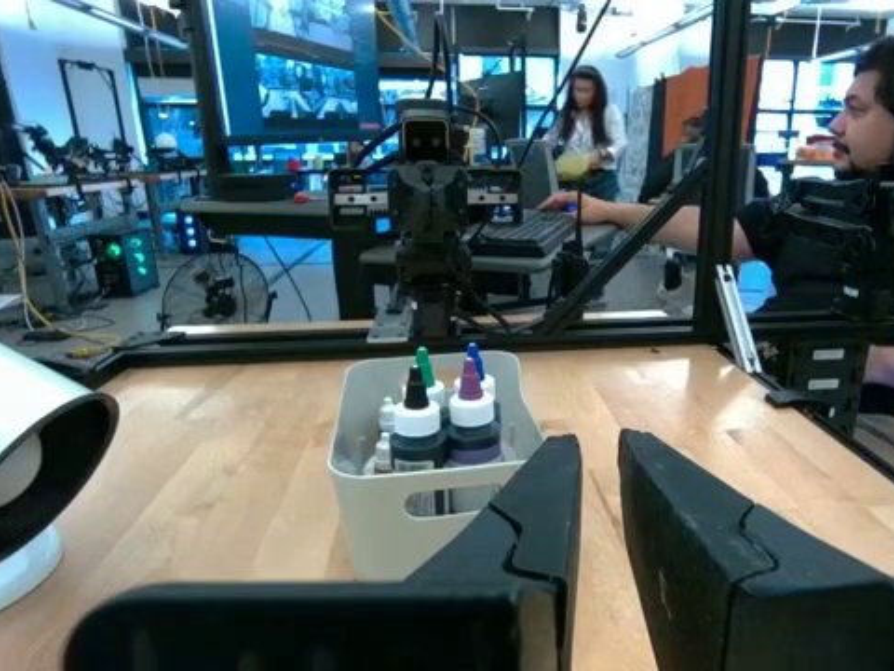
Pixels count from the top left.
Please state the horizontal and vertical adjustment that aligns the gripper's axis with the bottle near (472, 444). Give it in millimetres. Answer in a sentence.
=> Shift 52 millimeters to the left and 133 millimeters down.
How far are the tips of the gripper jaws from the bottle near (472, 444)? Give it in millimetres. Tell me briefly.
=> About 276 millimeters.
